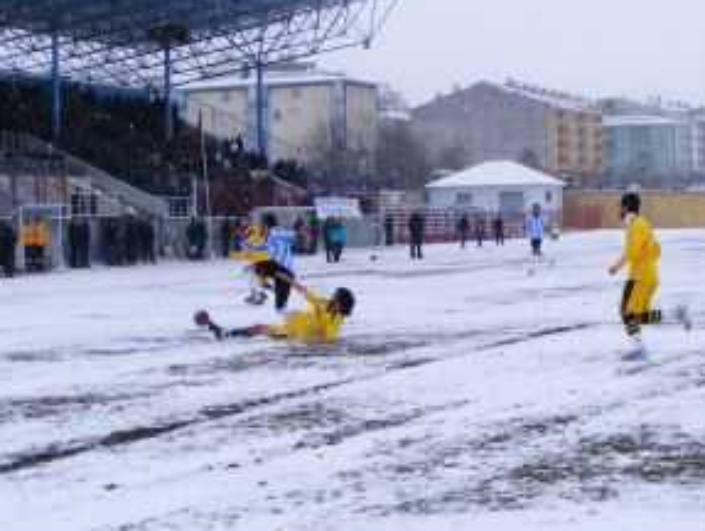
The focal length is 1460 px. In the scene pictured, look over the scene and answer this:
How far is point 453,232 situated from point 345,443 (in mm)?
55220

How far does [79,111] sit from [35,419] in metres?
44.0

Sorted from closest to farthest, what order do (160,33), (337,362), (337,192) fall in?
1. (337,362)
2. (160,33)
3. (337,192)

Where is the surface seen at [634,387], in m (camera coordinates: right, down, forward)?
(2.41, 1.04, 12.59)

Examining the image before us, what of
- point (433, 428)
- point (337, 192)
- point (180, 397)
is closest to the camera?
point (433, 428)

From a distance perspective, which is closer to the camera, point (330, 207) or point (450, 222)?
point (330, 207)

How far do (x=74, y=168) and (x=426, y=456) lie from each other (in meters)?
38.5

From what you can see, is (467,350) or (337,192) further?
(337,192)

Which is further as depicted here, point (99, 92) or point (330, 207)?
point (99, 92)

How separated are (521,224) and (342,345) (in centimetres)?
5434

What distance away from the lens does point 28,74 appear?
61.9m

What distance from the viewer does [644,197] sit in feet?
261

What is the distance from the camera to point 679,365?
14297mm

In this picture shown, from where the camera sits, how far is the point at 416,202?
236ft

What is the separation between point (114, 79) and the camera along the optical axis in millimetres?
67489

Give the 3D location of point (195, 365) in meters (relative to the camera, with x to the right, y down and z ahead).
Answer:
(-1.60, 1.02, 14.87)

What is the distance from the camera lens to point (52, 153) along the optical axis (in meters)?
47.2

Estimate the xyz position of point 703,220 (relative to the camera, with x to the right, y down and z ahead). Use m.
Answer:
(18.92, -2.42, 79.94)

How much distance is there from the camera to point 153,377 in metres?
13.8

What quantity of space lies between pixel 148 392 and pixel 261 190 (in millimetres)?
40522

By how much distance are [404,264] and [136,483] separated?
32.8 meters

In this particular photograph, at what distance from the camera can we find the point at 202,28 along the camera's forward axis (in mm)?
58042

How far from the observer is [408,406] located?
11449 mm
